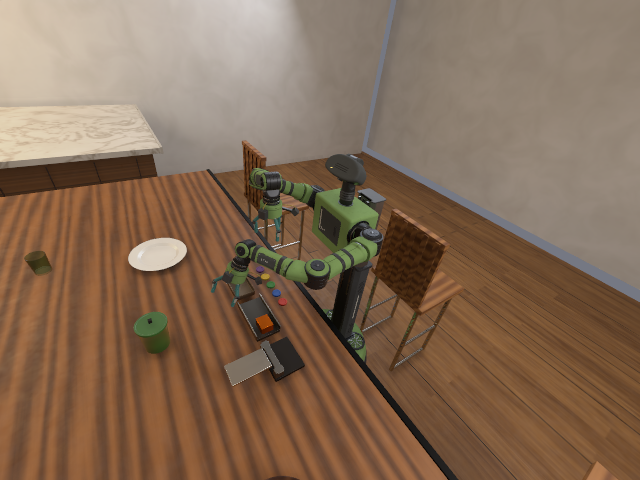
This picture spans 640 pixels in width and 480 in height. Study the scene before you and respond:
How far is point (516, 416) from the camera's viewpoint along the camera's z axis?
1.92 meters

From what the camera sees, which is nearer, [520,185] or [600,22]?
[600,22]

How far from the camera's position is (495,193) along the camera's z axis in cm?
412.6

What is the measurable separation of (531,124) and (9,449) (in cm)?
480.3

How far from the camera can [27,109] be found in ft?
9.04

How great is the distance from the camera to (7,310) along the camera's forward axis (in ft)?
3.76

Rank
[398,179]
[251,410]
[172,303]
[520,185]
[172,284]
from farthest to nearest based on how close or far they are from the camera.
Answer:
[398,179], [520,185], [172,284], [172,303], [251,410]

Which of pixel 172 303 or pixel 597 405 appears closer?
pixel 172 303

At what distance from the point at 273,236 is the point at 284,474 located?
250.6 centimetres

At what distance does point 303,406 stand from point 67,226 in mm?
1569

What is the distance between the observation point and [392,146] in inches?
214.00

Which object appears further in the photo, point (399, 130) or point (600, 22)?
point (399, 130)

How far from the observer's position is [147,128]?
2.70m

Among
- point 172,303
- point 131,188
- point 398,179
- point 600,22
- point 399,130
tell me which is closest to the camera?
point 172,303

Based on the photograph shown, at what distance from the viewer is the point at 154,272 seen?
1391 mm

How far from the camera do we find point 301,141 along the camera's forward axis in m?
4.78

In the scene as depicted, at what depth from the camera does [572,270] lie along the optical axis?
3301 millimetres

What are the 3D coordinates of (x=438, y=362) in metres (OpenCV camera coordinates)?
(0.871, 0.900, 2.174)

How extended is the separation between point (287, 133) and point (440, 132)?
7.765 feet

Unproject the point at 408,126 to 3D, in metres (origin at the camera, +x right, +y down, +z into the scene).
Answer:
(1.507, -1.932, 5.037)

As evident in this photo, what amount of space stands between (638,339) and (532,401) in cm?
146.0

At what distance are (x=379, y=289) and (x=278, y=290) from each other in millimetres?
1557

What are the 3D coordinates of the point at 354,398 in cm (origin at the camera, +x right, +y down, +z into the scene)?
(11.9, 54.6, 101.9)
